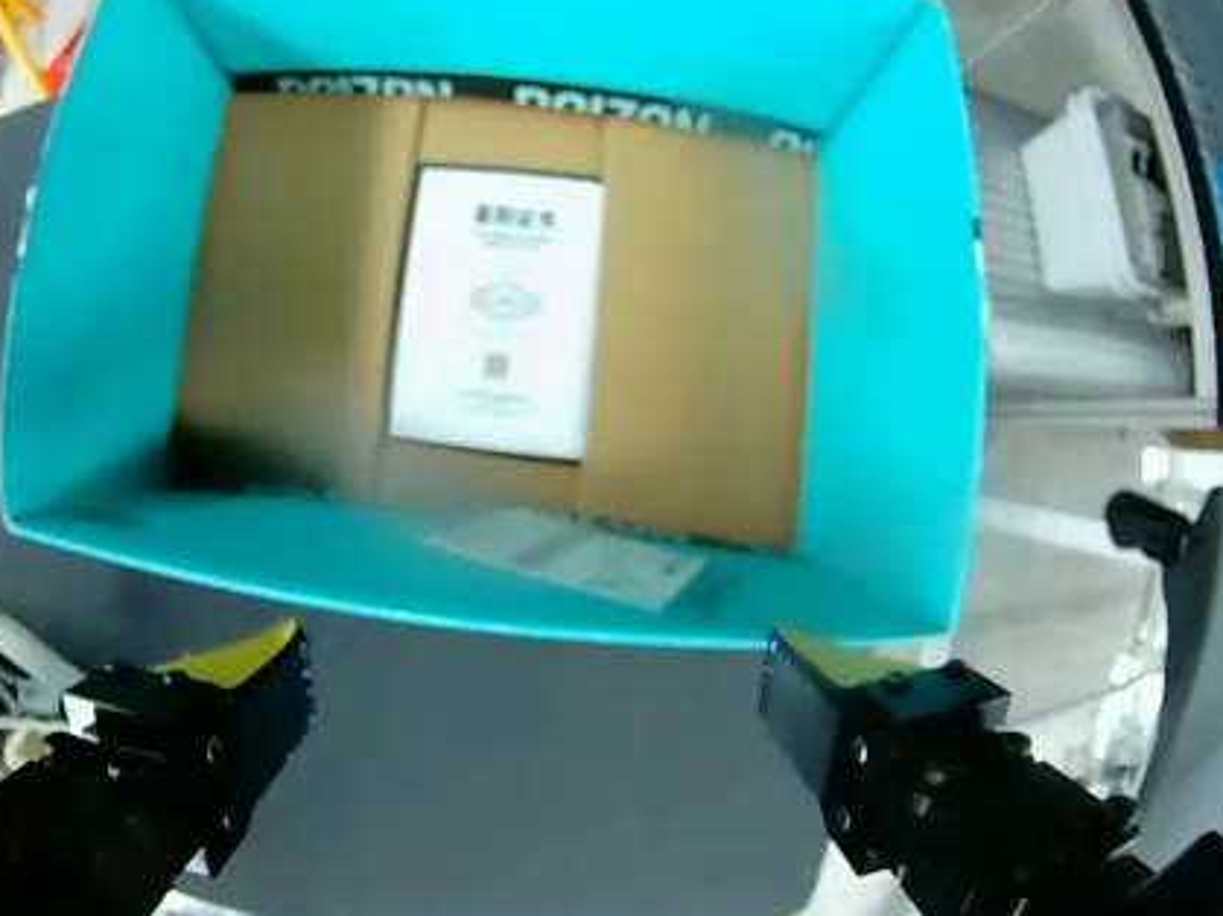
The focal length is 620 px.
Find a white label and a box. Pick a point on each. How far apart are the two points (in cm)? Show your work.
White label: at (497, 301), depth ≈ 34.3 cm
Box: at (316, 7), depth ≈ 25.6 cm
Gap across the image ≈ 17.8 cm
Depth gap = 34.3 - 25.6 = 8.7 cm
Straight-line distance = √(gap across the image² + depth gap²) = √(17.8² + 8.7²) = 19.8 cm
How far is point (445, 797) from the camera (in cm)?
35.0
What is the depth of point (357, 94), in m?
0.34
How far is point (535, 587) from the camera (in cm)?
22.5
